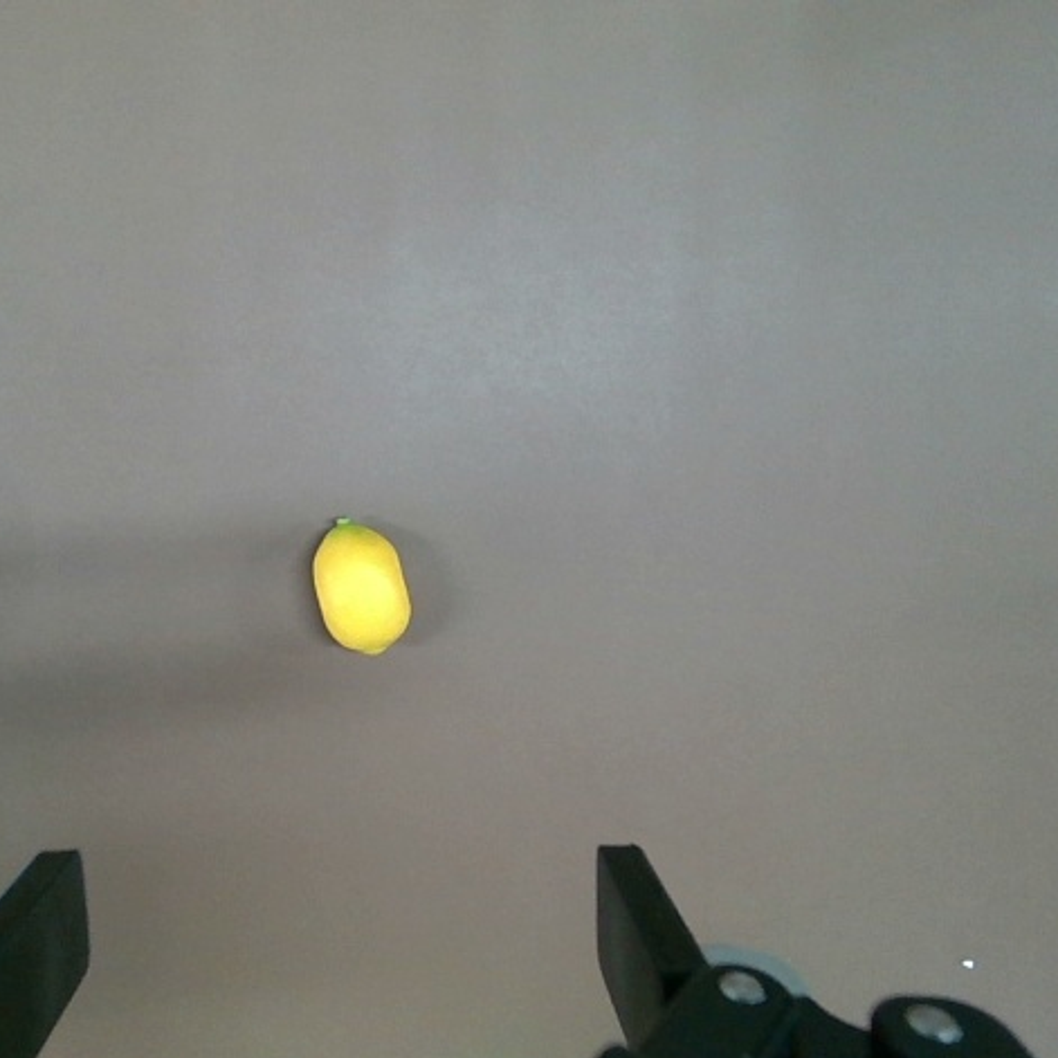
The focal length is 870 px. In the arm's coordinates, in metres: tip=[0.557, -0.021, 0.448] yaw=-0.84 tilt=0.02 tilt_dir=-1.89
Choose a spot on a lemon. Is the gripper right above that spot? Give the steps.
Lemon: pixel (362, 594)
Where the gripper would land: (372, 554)
Error right in the image: about -0.006 m
Error up in the image: about -0.025 m
Image right, in the arm's axes = (cos(yaw), sin(yaw)) = (cos(-0.84), sin(-0.84)) = (0.667, -0.745)
Image up, in the arm's axes = (-sin(yaw), cos(yaw)) = (0.745, 0.667)
Move = error right * image right + error up * image up = -0.006 * (0.667, -0.745) + (-0.025) * (0.745, 0.667) = (-0.023, -0.012) m
Goal = tip + move = (0.557, -0.021) + (-0.023, -0.012) = (0.534, -0.033) m
Length of the move = sqrt((-0.023)^2 + (-0.012)^2) = 0.026 m
Lined up (within 0.02 m)? 0.026 >= 0.02, so no
